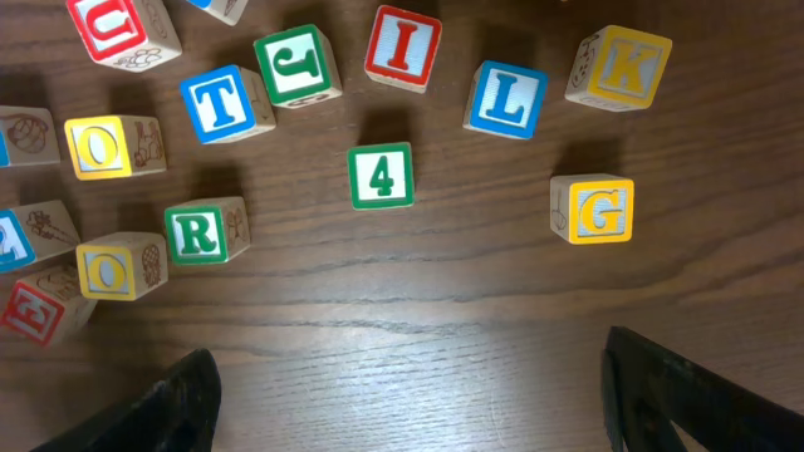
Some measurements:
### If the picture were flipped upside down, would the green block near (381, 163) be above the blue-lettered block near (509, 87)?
Yes.

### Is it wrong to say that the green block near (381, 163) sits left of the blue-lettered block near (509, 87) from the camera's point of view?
No.

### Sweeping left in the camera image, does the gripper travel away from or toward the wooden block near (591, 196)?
Away from.

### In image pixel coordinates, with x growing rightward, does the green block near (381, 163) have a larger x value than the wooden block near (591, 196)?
No.

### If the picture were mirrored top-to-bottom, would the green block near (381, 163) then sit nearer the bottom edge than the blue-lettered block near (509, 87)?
No.

